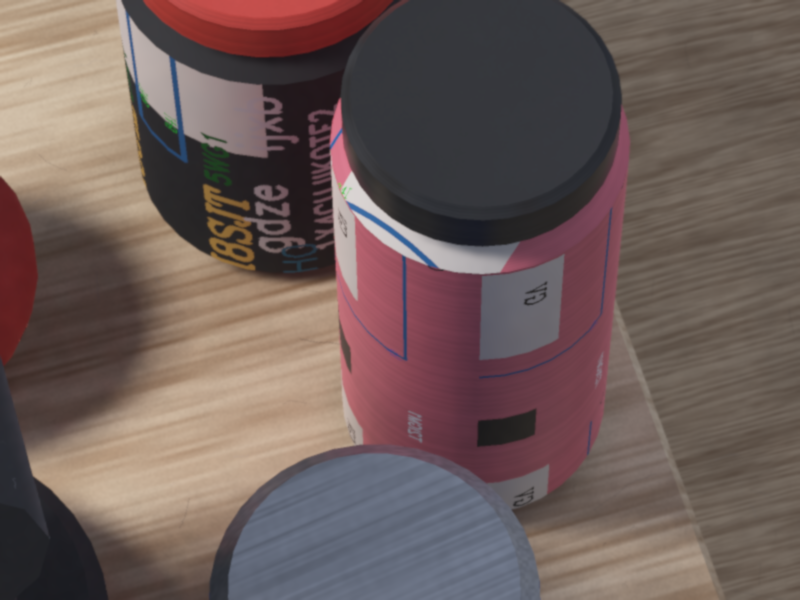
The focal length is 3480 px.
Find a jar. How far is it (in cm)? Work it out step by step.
Location: (479, 235)
Edges: (335, 254), (618, 254)
Apparent size = 618 - 335 = 283 px
Actual size: about 6.1 cm
Distance from the camera = focal length * actual size / apparent size = 3480 * 6.1 / 283 = 75.0 cm
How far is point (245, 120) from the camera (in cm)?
79.2
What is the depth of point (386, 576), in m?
0.690
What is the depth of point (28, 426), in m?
0.842
